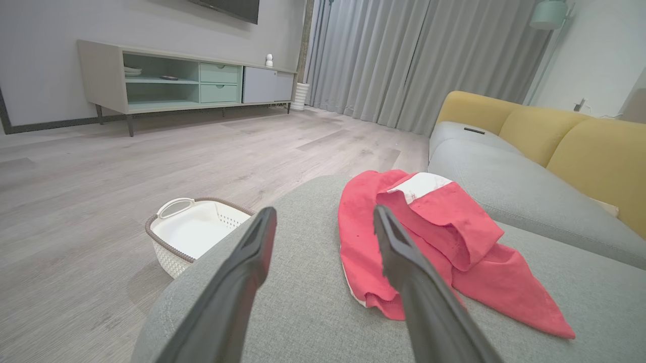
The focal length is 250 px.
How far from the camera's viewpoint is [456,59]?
10.519 ft

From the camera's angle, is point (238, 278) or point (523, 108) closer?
point (238, 278)

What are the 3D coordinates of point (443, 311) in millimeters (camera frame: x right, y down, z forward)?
(30, 30, 61)

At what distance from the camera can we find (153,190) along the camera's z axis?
1.047m

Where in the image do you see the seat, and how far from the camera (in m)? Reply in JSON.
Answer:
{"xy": [313, 312], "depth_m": 0.246}

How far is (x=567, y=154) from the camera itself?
1.295 metres

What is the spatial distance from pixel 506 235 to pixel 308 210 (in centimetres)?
36.2

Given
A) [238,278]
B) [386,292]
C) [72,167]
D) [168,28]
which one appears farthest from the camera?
[168,28]

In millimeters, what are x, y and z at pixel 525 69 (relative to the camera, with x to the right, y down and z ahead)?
(2530, -1541, 2973)

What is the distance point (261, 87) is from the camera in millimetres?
2442

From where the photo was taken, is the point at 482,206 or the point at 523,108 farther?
the point at 523,108

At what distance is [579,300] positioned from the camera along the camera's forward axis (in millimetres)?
299

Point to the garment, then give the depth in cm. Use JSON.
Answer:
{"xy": [444, 237], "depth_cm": 29.0}

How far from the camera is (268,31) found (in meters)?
2.761

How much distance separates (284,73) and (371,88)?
5.046 ft

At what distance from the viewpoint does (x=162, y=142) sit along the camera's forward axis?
1.525m

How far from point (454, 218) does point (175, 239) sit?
70.3 cm

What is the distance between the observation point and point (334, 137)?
8.121ft

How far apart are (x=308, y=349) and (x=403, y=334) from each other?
9.2cm

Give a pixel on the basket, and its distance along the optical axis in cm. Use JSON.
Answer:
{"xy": [192, 237], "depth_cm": 71.7}
